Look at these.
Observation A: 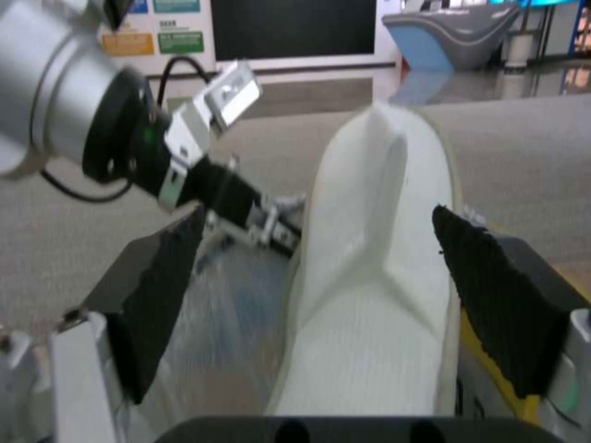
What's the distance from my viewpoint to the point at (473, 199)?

About 1170 mm

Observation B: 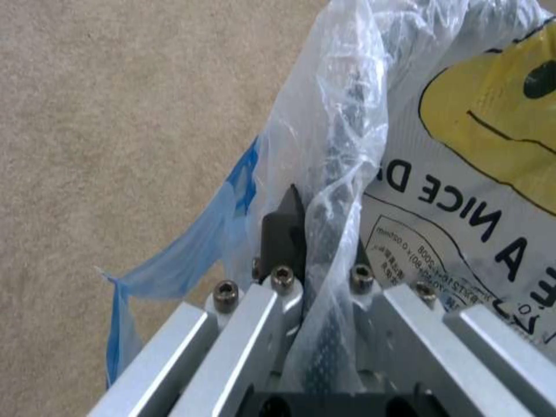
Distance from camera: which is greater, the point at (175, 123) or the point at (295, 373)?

The point at (175, 123)

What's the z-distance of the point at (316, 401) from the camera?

About 63 mm

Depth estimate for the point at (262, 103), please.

About 496 mm

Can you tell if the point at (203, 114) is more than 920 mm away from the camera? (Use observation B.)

No

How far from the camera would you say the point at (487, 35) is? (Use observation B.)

About 137 mm

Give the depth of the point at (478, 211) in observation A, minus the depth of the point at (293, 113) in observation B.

944 mm

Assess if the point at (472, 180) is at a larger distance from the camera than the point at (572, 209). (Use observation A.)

Yes

